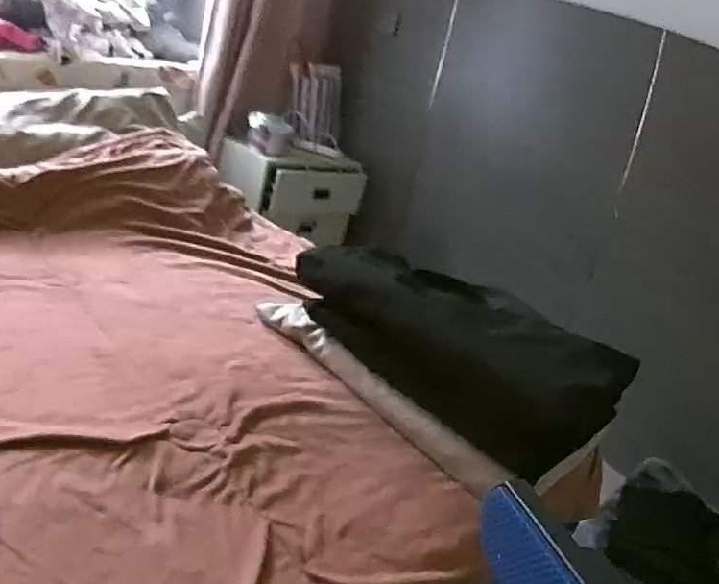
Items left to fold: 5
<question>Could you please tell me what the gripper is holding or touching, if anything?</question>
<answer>Nothing that can be seen</answer>
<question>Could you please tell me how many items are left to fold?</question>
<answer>5 items</answer>
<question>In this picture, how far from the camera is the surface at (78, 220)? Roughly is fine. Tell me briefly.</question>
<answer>Around 92cm.</answer>
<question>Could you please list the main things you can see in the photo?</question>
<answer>Bed, dark folded fabric, nightstand, curtain, pillows, grey wall</answer>
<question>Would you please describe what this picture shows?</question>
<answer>It shows a bedroom with a bed covered in a reddish-orange sheet, dark folded fabric on its edge, and a white nightstand near a curtained window and a grey wall.</answer>
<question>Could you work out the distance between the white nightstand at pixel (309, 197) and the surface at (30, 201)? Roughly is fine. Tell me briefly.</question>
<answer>Approximately 108cm.</answer>
